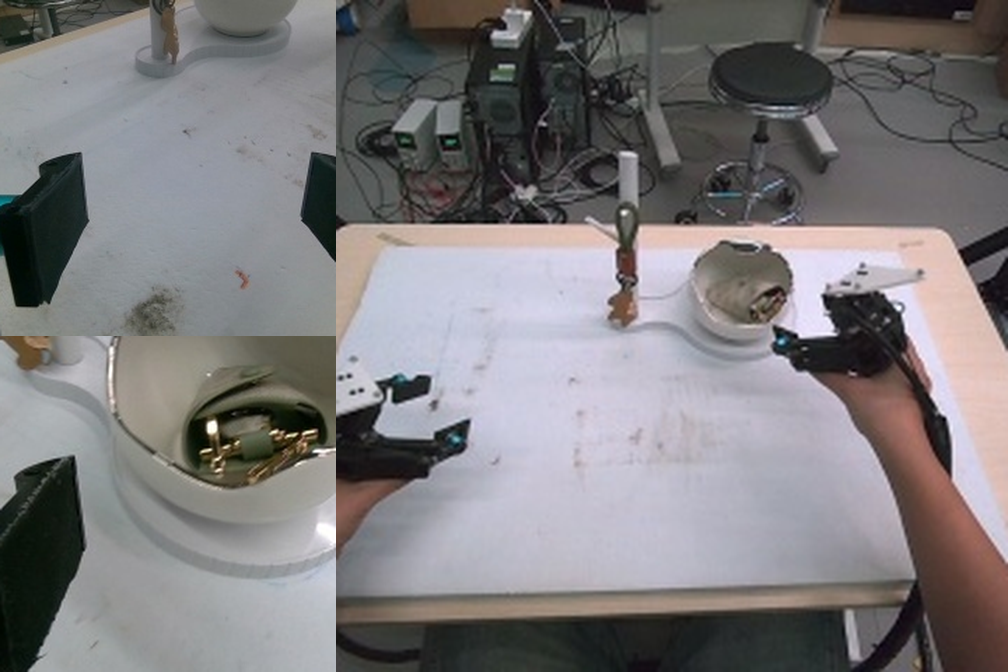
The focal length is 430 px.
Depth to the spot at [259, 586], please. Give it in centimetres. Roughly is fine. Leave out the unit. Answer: 23
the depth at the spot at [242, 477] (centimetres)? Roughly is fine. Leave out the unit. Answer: 17
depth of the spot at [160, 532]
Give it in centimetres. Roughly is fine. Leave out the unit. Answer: 23
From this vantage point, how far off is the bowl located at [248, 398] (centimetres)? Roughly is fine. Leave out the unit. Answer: 18
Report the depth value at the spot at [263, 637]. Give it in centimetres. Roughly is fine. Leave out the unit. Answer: 21
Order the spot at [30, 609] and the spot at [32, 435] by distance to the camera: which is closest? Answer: spot at [30, 609]
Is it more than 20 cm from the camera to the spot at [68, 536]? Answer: No
